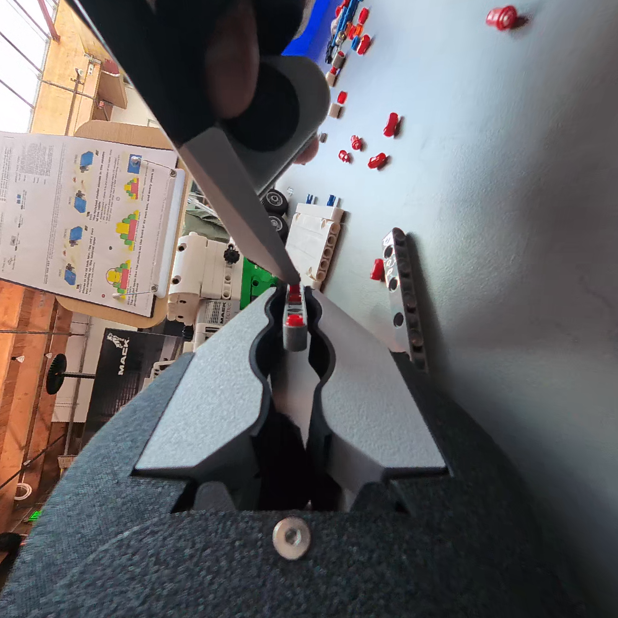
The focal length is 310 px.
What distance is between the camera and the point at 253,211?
112 mm

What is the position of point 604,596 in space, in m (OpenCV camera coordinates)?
(0.059, 0.058, 0.062)

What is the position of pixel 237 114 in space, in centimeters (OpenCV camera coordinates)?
(-2.4, -6.3, 10.3)

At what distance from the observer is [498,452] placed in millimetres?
67

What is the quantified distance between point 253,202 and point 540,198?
0.087 m

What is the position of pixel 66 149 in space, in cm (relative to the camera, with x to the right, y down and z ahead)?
(-44.0, -28.7, 55.3)

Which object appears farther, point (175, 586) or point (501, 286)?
point (501, 286)

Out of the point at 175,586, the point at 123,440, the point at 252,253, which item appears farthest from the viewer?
the point at 252,253

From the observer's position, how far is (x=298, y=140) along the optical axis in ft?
0.377

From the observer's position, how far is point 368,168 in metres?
0.183

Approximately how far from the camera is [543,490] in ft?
0.244

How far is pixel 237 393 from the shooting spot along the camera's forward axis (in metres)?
0.080

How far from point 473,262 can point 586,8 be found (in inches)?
2.71

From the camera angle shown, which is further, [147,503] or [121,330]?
[121,330]

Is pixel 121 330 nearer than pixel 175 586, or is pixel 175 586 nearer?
pixel 175 586

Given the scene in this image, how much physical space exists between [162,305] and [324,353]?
0.503 m

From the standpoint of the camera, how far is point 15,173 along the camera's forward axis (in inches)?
22.94

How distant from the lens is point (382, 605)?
0.136 feet

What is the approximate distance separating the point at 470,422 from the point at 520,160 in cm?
7.9

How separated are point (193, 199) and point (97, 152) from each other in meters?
0.184

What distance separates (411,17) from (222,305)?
0.682 ft

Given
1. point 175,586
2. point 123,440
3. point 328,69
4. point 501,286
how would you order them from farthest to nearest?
point 328,69, point 501,286, point 123,440, point 175,586

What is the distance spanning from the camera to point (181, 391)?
0.079 m
